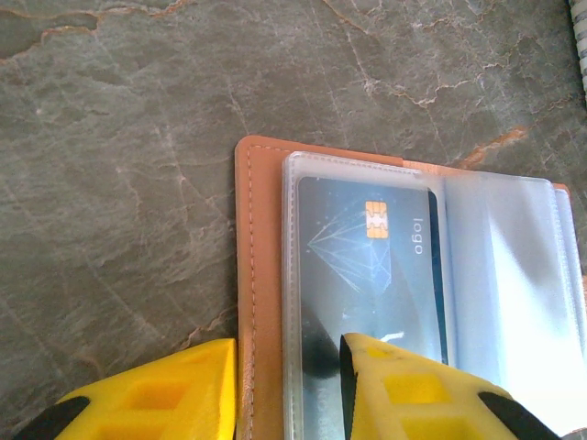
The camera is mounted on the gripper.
What's the depth to the blue credit card at x=367, y=266? Report lengths in inches. Just the number.
Answer: 4
So how far away from us is the spot at x=489, y=81 in this picture? Report lengths in inches. Just the number.
Answer: 6
The spot at x=559, y=71 — depth? Report lengths in inches. Just the number.
Answer: 7
the depth at the spot at x=97, y=364? Report lengths in inches. Just the number.
Answer: 3
nearer the camera? the spot at x=585, y=254 or the spot at x=68, y=276
Answer: spot at x=68, y=276
